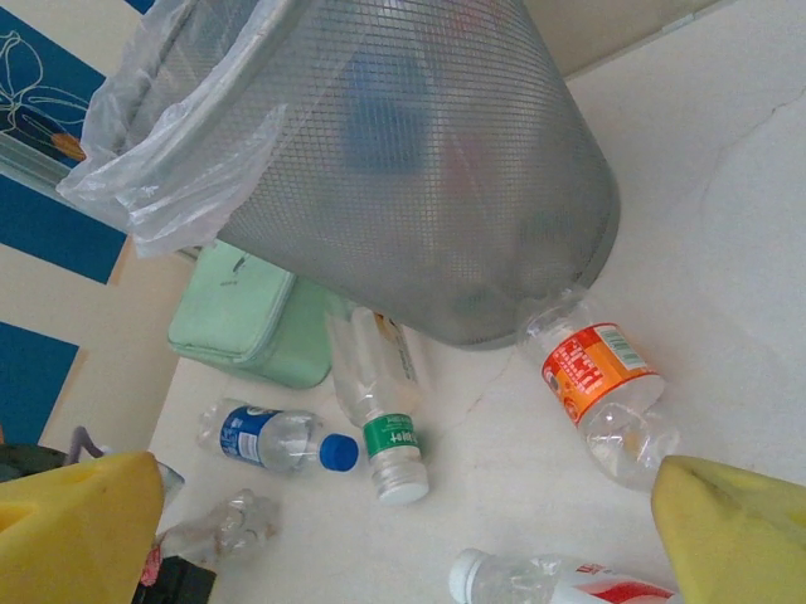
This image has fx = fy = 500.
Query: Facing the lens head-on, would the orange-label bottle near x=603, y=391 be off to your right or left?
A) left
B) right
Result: A
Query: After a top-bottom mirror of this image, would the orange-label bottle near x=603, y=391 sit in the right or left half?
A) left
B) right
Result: B
